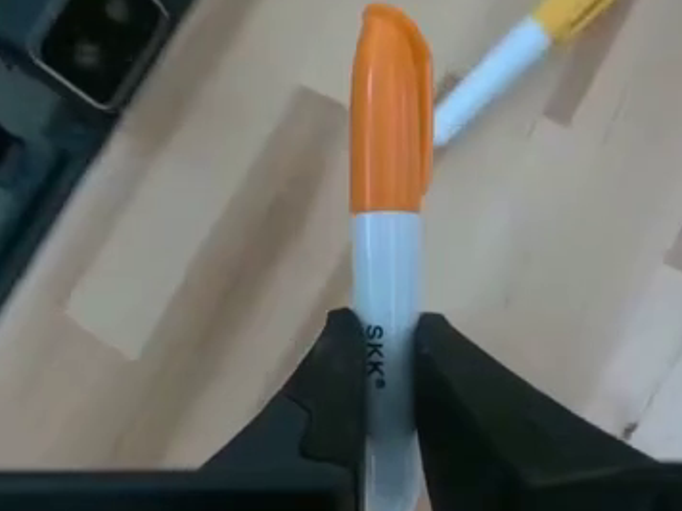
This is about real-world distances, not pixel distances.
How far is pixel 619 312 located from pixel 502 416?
0.135 m

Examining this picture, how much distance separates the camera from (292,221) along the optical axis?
209mm

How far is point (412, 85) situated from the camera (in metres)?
0.107

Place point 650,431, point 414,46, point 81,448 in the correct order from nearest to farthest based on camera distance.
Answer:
1. point 414,46
2. point 650,431
3. point 81,448

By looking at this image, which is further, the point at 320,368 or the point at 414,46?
the point at 414,46

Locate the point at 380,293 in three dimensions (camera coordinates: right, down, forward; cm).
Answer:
(0.6, 0.6, 10.2)

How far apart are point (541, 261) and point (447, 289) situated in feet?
0.099

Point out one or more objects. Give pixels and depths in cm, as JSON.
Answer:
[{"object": "orange marker", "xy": [387, 169], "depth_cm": 10.5}]

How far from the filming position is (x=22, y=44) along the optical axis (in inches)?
6.87

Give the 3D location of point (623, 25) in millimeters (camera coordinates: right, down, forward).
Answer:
(92, -75, 201)

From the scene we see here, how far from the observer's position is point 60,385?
0.697ft

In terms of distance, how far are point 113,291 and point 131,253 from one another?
0.047 ft

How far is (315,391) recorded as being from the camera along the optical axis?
76mm

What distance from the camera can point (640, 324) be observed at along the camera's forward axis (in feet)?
0.610

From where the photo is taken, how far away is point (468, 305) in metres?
0.195

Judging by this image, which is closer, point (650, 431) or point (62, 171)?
point (650, 431)

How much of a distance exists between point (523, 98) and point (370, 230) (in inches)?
4.79

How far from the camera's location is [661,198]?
0.625 feet
